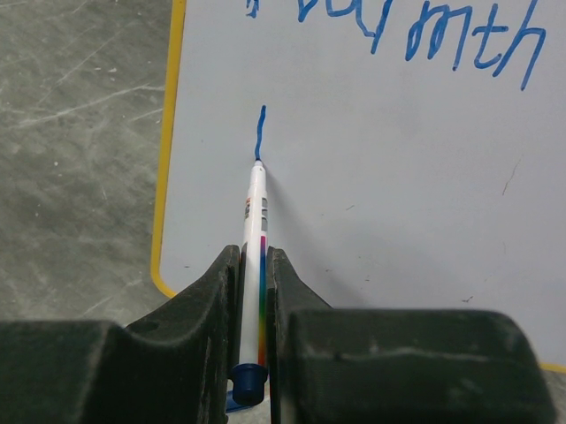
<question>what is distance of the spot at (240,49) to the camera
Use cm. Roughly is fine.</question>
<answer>about 18 centimeters</answer>
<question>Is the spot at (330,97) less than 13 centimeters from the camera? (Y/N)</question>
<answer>N</answer>
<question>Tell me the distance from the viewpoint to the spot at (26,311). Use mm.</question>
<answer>about 265 millimeters</answer>
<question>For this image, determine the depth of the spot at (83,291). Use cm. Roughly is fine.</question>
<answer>about 28 centimeters</answer>
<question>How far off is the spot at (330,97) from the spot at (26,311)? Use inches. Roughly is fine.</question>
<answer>about 10 inches</answer>
